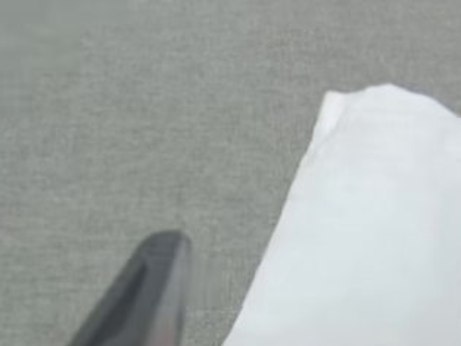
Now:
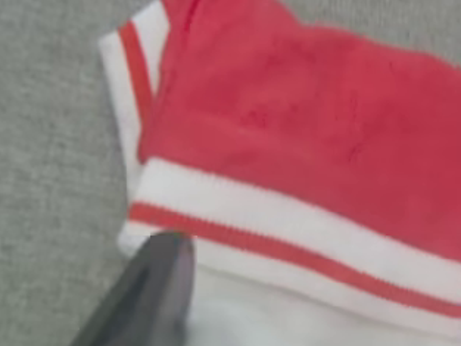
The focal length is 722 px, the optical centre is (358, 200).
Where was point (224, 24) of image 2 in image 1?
out of view
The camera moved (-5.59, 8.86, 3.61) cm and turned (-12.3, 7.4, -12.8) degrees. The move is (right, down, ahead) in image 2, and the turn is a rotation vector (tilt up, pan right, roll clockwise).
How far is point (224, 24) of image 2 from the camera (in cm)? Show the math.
In image 1: out of view, so can't triangulate
Estimated depth: about 16.0 cm
